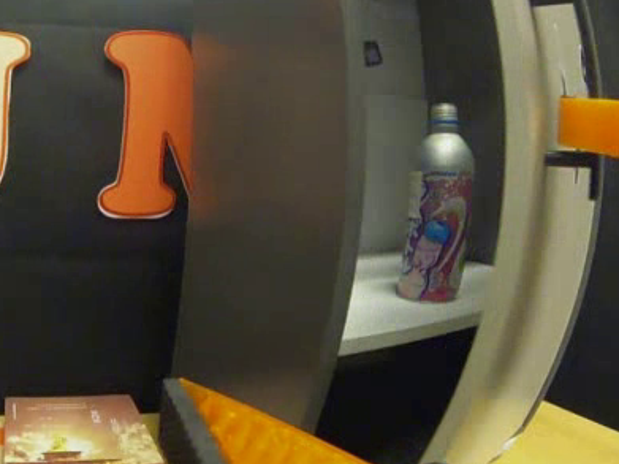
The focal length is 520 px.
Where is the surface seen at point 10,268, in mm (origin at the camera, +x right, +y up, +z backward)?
(-409, -67, -615)

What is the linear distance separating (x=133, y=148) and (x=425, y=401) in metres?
0.578

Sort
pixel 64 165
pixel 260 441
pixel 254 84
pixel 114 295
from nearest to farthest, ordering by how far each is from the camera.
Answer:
pixel 260 441 → pixel 254 84 → pixel 64 165 → pixel 114 295

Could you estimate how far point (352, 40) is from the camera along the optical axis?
0.313m

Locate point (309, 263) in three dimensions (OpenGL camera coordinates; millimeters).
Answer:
(1, -25, -371)

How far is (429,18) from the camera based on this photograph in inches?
27.30

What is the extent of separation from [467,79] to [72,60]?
560mm

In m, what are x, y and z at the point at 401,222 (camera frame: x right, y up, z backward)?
(0.138, 0.012, -0.746)

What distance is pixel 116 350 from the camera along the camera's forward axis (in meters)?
0.726

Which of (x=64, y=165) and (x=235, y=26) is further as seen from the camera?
(x=64, y=165)

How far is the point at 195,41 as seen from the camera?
57.0cm

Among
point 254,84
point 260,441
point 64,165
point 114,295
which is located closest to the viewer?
point 260,441

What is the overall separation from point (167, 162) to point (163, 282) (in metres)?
0.205

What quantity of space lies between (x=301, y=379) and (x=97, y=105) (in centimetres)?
50.7

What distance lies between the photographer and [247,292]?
466 mm

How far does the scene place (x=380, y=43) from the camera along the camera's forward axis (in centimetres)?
68.1

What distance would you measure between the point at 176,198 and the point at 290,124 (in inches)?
14.73

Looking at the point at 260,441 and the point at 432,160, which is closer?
the point at 260,441

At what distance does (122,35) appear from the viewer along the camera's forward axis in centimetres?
62.6

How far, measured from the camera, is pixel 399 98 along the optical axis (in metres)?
0.702

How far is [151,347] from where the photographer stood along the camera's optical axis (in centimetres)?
75.2

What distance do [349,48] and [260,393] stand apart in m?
0.312

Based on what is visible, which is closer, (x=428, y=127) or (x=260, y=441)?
(x=260, y=441)
